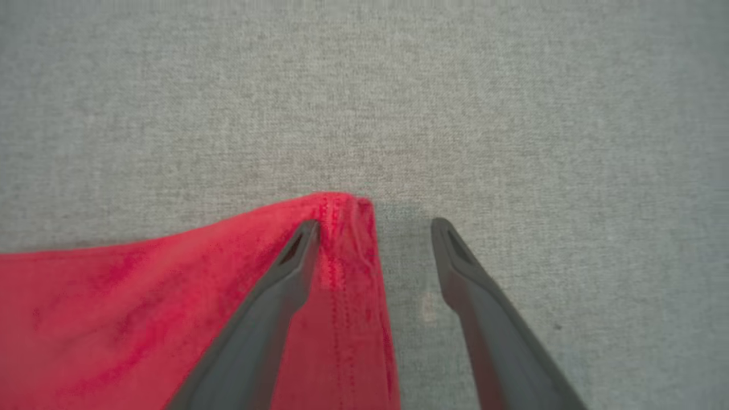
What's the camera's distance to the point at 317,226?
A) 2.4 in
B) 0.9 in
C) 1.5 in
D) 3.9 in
D)
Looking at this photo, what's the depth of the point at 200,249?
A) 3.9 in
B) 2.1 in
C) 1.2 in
A)
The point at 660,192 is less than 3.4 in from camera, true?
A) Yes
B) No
B)
